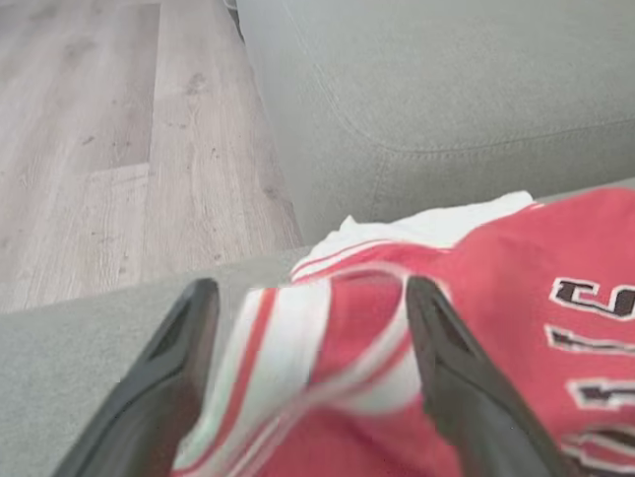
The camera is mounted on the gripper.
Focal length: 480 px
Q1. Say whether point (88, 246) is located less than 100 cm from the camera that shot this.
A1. yes

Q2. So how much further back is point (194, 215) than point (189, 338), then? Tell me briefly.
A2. It's 81.9 cm farther away.

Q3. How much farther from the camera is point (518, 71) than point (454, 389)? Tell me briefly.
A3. I'd say 39.6 cm.

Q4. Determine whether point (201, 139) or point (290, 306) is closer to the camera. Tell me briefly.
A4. point (290, 306)

